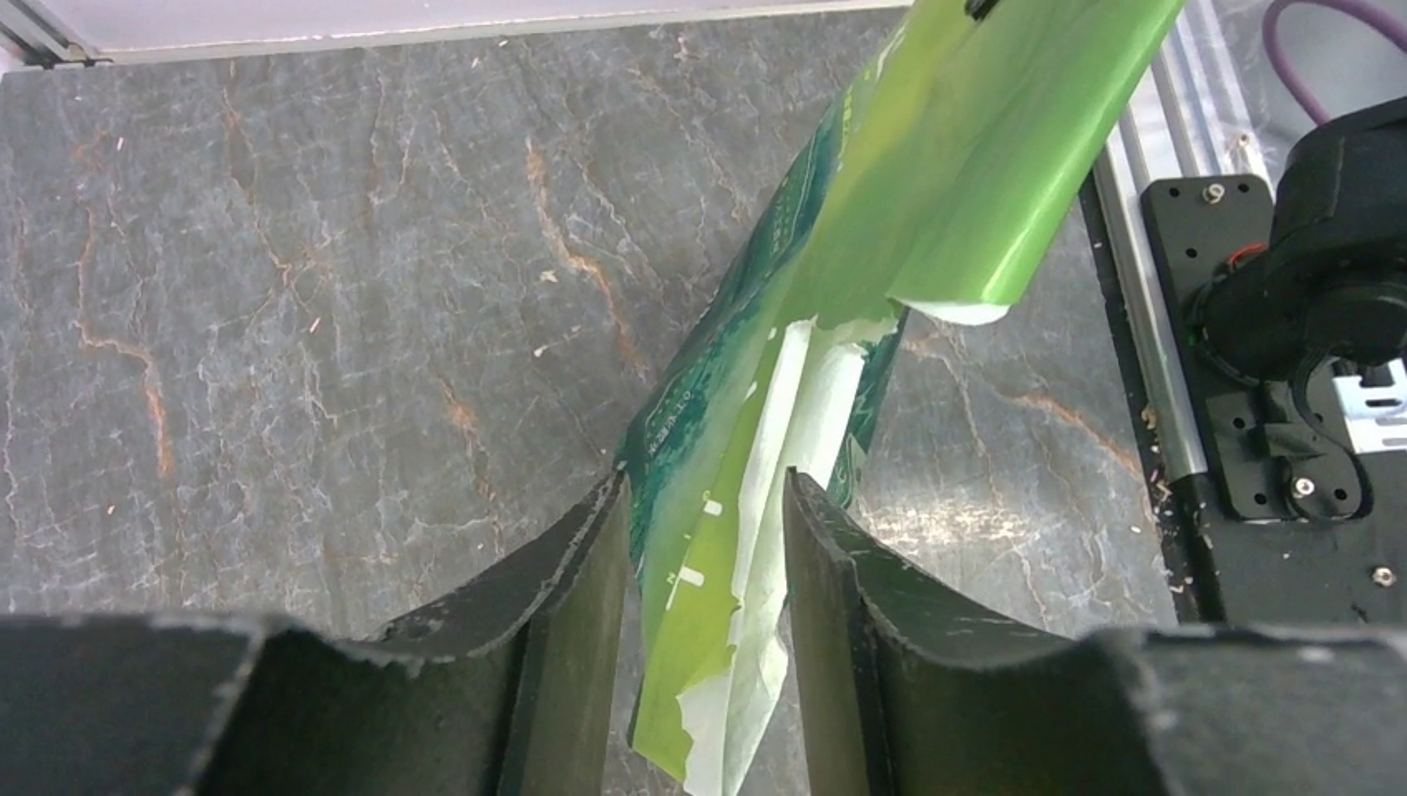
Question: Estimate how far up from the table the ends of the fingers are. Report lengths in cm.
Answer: ~23.2 cm

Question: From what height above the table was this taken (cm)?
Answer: ~38.0 cm

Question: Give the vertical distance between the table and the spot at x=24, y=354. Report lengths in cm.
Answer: ~0.0 cm

